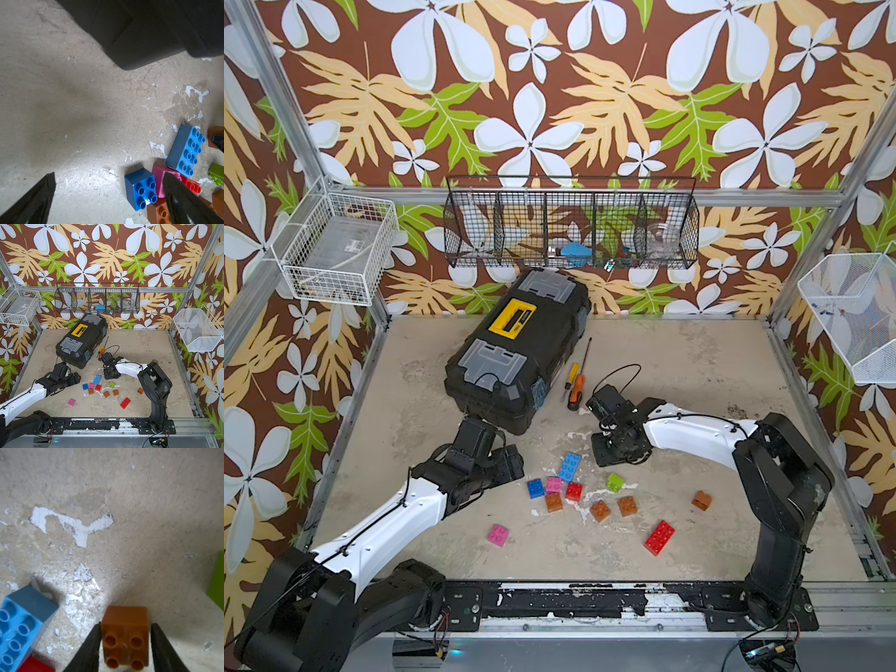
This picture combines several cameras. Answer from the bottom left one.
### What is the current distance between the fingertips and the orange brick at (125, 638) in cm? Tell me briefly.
The fingertips are 1.3 centimetres from the orange brick at (125, 638).

